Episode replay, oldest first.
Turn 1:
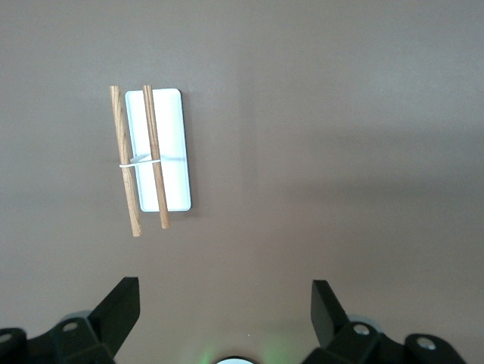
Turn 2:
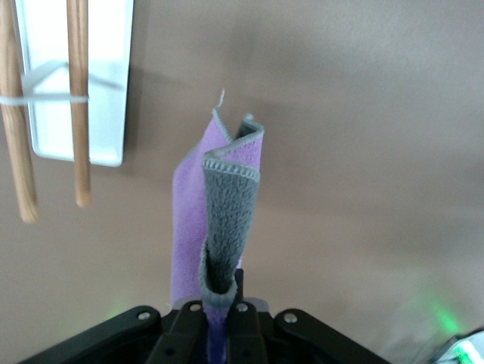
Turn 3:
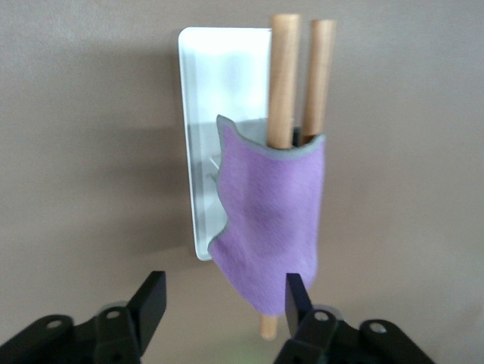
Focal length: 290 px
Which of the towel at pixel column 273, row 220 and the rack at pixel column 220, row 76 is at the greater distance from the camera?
rack
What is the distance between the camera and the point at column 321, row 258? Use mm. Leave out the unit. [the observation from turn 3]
424
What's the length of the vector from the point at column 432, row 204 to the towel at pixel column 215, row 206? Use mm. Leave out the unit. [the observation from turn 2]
574
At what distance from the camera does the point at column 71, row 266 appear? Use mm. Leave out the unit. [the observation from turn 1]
661
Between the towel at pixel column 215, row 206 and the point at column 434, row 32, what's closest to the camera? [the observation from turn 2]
towel at pixel column 215, row 206
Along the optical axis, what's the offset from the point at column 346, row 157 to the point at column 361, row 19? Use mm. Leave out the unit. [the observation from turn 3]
-66
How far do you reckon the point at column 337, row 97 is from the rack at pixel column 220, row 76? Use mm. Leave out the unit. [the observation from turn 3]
140
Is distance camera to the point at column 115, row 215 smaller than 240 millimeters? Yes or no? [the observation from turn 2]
no
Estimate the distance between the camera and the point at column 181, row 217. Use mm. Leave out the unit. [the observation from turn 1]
617
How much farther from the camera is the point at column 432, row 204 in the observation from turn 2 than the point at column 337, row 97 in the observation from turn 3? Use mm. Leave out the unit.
226
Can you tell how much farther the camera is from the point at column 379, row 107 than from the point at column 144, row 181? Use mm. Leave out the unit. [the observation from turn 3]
61
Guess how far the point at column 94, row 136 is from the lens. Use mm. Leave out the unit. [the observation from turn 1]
583
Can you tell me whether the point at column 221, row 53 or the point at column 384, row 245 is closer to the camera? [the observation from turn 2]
point at column 221, row 53
